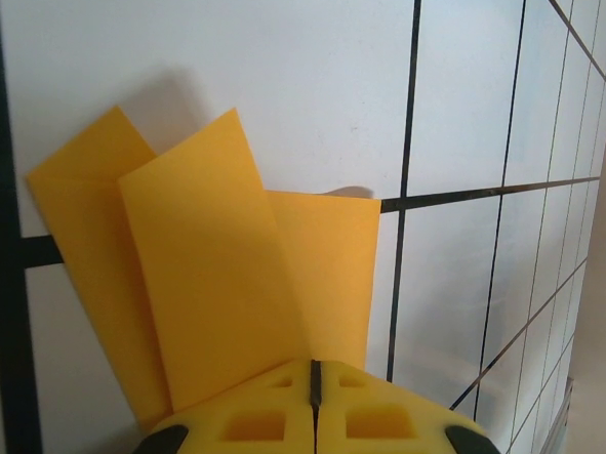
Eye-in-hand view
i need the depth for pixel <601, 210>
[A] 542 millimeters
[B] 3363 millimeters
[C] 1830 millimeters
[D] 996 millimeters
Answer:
[A] 542 millimeters
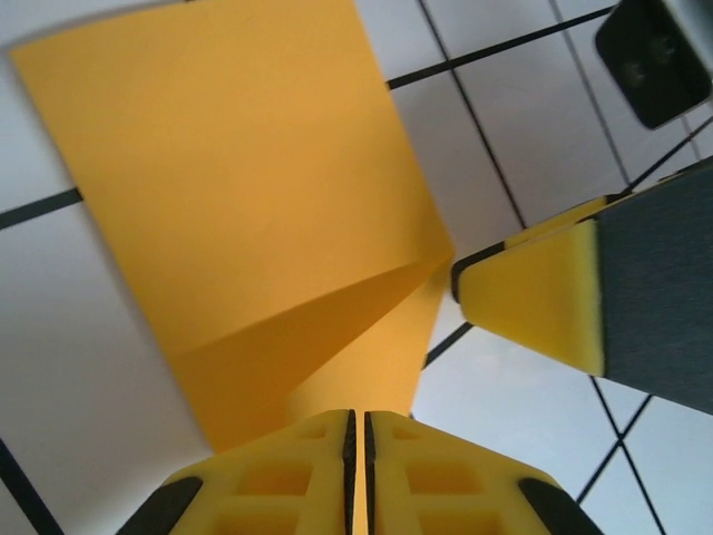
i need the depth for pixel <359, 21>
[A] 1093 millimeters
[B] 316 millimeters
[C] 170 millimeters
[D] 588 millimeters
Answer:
[C] 170 millimeters
